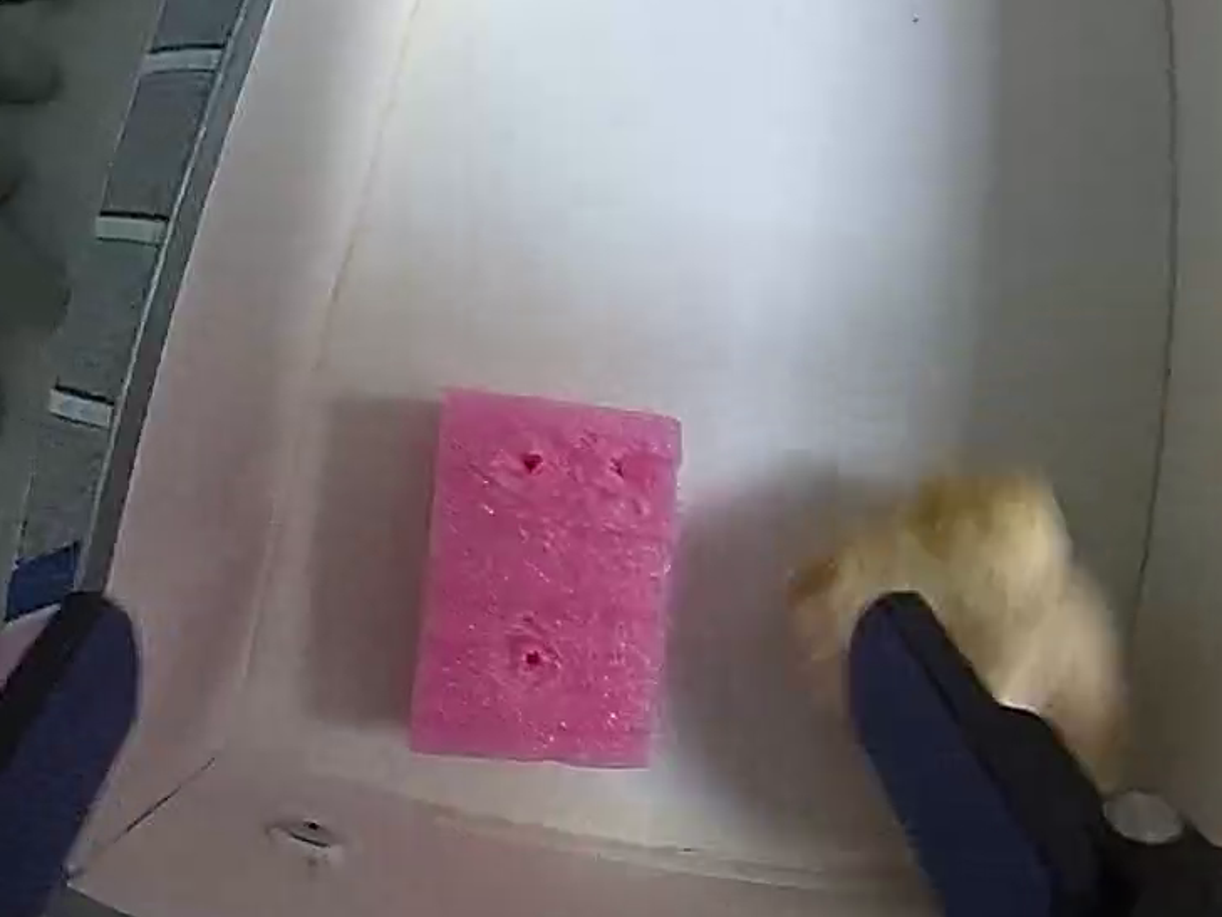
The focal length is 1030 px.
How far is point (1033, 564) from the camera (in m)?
0.163
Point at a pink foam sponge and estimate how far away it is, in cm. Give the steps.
Location: (548, 569)
Endpoints: (529, 758), (565, 403)
Size in pixels = sqrt((565 - 529)**2 + (758 - 403)**2) = 357 px
Actual size ~ 6.7 cm
Depth = focal length * actual size / size in pixels = 1030 * 6.7 / 357 = 19.3 cm
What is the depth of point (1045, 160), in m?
0.222
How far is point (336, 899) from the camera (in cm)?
13.6
